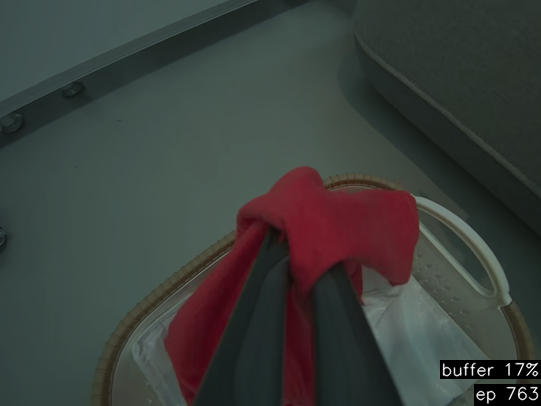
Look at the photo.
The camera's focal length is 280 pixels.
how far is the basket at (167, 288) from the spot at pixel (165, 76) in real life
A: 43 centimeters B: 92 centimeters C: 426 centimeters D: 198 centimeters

A: 43 centimeters

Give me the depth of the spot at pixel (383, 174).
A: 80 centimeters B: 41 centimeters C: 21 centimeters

B: 41 centimeters

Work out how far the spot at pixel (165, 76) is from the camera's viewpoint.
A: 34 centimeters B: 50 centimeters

B: 50 centimeters

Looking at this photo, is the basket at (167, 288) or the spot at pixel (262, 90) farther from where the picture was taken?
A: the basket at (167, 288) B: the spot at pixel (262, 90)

B: the spot at pixel (262, 90)

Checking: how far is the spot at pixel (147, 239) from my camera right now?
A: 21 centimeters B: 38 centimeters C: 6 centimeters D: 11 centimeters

B: 38 centimeters

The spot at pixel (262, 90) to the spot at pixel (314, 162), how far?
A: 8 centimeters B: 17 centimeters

B: 17 centimeters

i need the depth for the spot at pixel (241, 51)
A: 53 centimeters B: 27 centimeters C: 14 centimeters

A: 53 centimeters

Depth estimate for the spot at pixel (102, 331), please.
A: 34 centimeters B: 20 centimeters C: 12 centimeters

A: 34 centimeters

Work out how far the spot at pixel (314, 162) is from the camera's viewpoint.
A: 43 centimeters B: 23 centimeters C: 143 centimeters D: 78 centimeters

A: 43 centimeters

